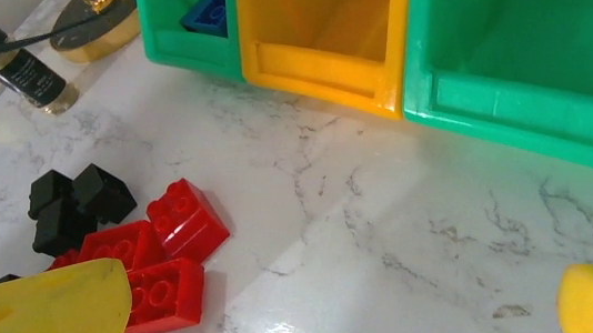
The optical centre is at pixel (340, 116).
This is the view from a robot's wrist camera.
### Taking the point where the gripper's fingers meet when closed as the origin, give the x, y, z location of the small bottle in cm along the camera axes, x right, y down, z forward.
(-28.8, -7.8, 29.1)

